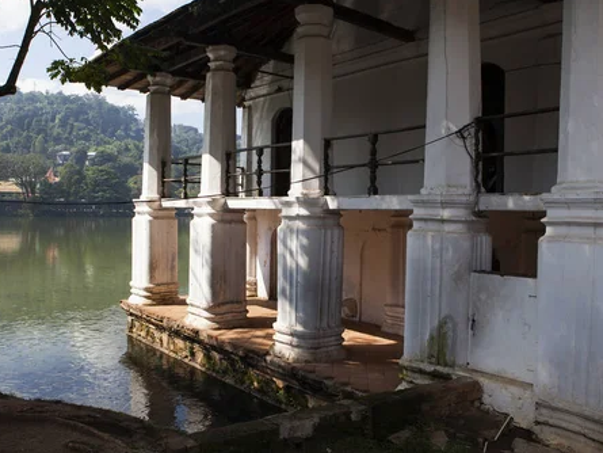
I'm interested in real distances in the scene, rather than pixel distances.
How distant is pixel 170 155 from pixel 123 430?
8.07 metres

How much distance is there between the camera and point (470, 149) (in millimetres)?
6277

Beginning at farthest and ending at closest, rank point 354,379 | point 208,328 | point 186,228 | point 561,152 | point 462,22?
1. point 186,228
2. point 208,328
3. point 354,379
4. point 462,22
5. point 561,152

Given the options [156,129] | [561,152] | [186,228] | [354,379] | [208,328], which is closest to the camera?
[561,152]

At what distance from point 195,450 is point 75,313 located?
14137 mm

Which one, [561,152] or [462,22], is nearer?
[561,152]

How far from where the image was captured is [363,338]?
10074mm

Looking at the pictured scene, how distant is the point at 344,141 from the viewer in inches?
461

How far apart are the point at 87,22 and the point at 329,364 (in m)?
5.40

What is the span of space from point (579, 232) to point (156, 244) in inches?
379

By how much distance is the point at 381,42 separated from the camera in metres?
10.7

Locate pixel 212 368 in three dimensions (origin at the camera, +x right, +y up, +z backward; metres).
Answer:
(-1.60, -2.52, -10.43)

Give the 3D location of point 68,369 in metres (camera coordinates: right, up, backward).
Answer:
(-4.64, -2.85, -11.48)

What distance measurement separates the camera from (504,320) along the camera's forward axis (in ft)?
19.0

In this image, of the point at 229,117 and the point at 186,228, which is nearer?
the point at 229,117

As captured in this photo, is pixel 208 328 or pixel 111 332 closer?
pixel 208 328

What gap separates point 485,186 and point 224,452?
654cm

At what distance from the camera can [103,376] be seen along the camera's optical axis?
1106cm

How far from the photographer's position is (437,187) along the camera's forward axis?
20.7 feet

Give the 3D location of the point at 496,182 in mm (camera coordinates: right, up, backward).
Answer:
(2967, 673, -9155)

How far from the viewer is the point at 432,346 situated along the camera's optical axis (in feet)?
20.8

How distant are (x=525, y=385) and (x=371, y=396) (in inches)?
58.8

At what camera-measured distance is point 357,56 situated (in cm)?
1112
